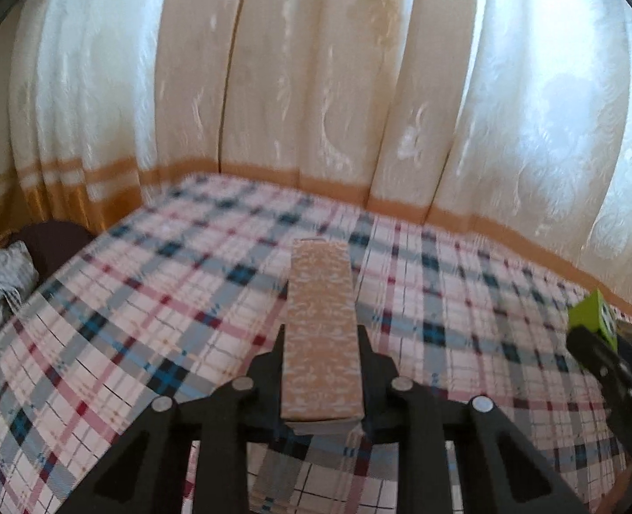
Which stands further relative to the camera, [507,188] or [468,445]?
[507,188]

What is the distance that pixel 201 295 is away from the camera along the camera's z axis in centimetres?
19.5

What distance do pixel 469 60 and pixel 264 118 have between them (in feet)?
0.87

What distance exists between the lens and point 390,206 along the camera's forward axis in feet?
1.12

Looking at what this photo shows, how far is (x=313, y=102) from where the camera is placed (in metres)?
0.29

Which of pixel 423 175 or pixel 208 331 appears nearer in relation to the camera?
pixel 208 331

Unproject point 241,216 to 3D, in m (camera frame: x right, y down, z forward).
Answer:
(-0.086, -0.046, 0.298)

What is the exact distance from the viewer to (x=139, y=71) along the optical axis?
0.859 ft

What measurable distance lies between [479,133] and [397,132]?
0.10 meters

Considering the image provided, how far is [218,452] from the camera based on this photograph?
49mm

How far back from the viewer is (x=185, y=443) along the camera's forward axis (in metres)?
0.06

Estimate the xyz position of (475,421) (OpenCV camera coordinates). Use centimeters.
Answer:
(4.4, 4.5, 5.4)

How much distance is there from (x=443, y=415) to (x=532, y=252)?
0.39 metres

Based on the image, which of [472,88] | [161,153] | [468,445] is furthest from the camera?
[161,153]

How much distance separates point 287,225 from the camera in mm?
297

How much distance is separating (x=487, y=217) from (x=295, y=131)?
0.30 m

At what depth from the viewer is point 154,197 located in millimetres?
387

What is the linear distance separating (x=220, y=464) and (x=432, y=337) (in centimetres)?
18.9

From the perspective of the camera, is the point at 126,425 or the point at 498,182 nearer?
the point at 126,425

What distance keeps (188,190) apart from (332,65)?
25.3 centimetres

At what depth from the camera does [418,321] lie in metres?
0.21

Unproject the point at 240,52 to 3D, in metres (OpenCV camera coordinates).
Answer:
(-0.100, -0.267, 0.266)

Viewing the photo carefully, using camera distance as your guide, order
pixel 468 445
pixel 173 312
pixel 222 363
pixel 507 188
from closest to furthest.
pixel 468 445, pixel 222 363, pixel 173 312, pixel 507 188
